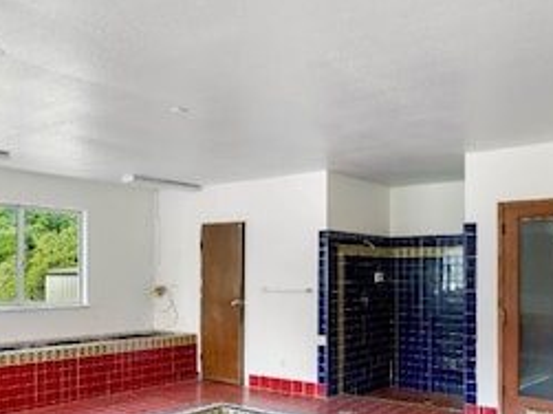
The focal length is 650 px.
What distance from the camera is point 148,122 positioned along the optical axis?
475 centimetres

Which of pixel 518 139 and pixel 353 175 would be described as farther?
pixel 353 175

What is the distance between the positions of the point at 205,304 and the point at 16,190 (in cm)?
263

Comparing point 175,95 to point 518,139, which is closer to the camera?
point 175,95

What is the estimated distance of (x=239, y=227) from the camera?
769 cm

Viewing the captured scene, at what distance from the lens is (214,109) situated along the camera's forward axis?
4445 millimetres

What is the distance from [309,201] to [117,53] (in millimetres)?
4099

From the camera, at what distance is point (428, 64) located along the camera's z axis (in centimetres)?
366

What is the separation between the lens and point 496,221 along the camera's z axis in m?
5.91

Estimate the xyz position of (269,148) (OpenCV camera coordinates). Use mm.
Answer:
(-92, -501, 5860)

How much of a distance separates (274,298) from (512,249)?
2.62 metres

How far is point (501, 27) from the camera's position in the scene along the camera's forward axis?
3.16 meters

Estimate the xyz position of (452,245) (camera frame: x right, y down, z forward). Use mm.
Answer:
(1981, 476, 7768)

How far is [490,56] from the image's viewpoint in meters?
3.54

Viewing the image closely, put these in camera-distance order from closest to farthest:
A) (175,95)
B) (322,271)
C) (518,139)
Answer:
(175,95) < (518,139) < (322,271)

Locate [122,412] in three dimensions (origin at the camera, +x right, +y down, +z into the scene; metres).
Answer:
(-1.43, 1.90, 5.67)

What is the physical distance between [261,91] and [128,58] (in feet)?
3.18

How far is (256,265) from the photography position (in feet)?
24.7

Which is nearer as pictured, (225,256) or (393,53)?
(393,53)

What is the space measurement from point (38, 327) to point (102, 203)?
1.73m

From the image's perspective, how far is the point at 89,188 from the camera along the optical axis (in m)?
7.65

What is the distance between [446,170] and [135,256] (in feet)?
12.7

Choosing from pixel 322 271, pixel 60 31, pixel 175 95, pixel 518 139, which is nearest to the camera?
pixel 60 31
